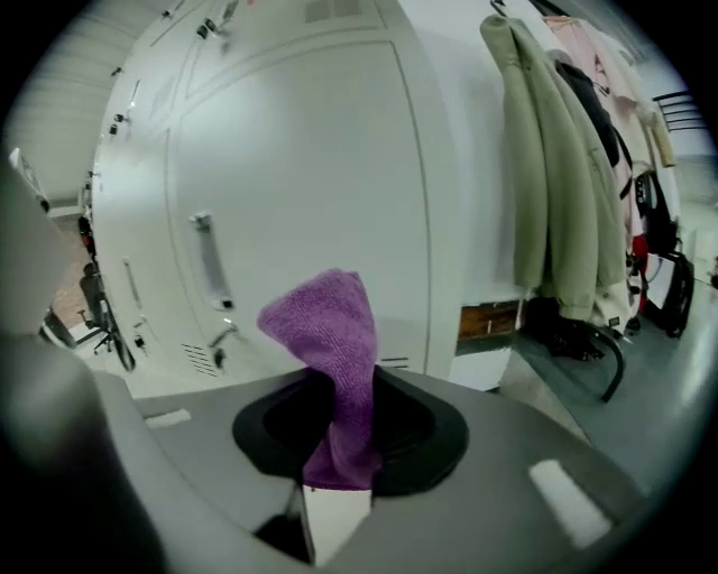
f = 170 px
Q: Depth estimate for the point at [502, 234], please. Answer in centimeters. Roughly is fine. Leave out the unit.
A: 49
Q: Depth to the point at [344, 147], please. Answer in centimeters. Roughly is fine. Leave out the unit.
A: 11
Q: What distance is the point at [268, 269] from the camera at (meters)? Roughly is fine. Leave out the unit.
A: 0.14
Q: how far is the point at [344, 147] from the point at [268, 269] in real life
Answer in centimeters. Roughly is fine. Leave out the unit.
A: 12
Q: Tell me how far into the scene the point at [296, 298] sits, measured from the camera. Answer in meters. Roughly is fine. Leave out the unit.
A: 0.09
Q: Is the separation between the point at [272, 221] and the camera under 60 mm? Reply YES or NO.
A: NO
